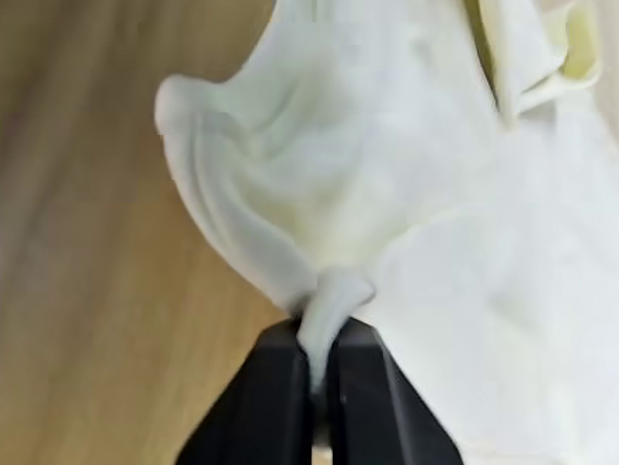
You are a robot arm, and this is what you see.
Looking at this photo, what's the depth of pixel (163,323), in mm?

126

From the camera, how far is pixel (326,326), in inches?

3.1

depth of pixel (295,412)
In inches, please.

2.4

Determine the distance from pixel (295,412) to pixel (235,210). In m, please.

0.051

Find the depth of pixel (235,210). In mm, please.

98

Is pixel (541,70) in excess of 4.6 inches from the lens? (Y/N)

Y

